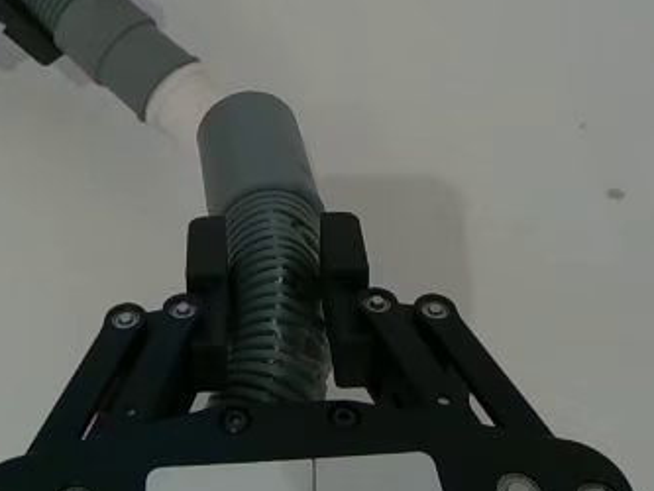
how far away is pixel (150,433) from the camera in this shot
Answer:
0.122 m
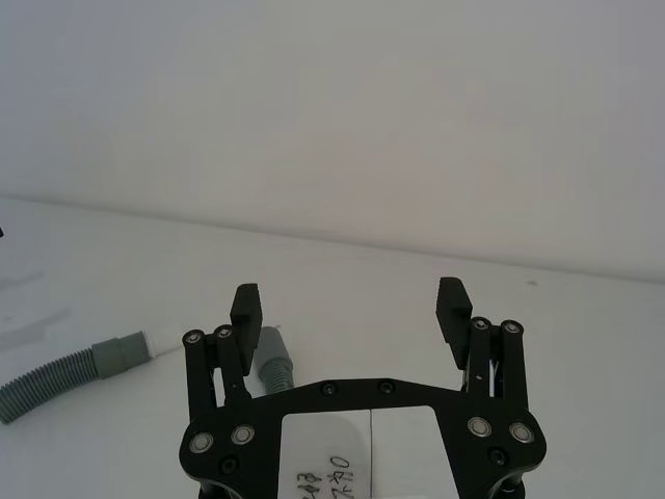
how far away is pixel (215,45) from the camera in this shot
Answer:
0.495 m
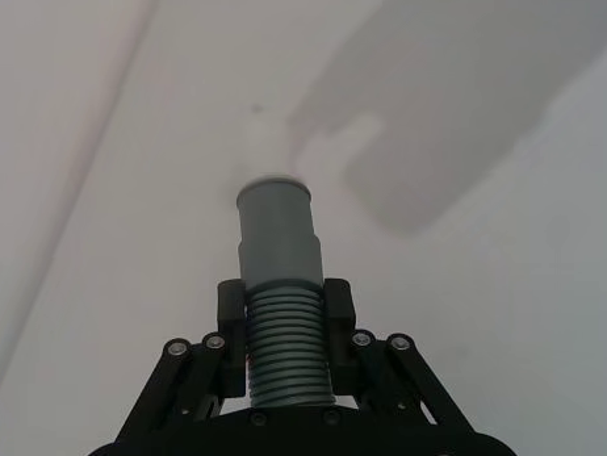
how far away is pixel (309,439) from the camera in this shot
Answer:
0.112 m
